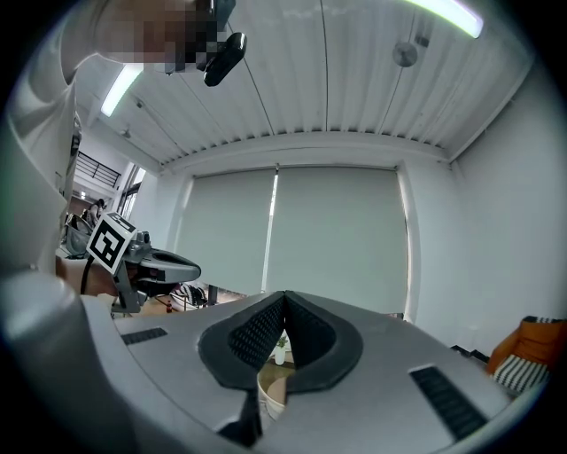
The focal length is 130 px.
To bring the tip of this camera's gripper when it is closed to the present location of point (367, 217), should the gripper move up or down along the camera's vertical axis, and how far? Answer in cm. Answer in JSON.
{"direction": "up", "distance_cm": 13.0}

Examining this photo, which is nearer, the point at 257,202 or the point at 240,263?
the point at 240,263

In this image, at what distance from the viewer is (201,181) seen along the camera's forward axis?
7.536 feet

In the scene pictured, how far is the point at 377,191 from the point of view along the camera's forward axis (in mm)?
1586

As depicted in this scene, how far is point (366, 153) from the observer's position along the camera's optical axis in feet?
5.201

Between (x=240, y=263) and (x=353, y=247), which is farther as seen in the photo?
(x=240, y=263)

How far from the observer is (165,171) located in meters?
2.330

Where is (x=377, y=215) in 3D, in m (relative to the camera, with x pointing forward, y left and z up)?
(1.511, -1.187, 0.101)

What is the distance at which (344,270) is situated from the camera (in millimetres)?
1442

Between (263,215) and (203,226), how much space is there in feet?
3.521

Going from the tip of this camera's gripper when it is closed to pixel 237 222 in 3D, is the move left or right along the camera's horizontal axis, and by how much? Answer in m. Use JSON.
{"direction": "left", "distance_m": 0.677}

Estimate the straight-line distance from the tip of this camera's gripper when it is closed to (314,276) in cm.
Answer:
153.7

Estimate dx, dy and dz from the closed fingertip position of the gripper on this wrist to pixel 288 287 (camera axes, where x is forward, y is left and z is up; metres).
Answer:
(1.410, -0.048, -0.715)

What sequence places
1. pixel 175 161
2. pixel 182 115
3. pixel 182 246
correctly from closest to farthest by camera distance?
pixel 182 115 → pixel 182 246 → pixel 175 161

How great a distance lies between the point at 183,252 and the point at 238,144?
2022 mm

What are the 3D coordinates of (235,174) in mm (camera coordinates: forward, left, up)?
(2143, 853, 851)

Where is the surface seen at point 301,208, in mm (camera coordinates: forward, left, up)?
(1739, -219, 197)

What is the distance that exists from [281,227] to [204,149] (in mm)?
2059

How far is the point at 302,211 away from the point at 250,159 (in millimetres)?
1190

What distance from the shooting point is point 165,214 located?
204.0 cm

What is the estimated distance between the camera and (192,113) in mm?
1323

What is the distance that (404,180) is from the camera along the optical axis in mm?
1440

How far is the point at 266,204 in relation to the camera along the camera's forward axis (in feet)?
6.107

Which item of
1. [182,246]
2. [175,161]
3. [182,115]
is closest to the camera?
[182,115]

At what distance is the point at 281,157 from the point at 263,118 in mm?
605

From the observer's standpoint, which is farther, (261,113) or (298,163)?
(298,163)

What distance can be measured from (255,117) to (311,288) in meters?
2.303
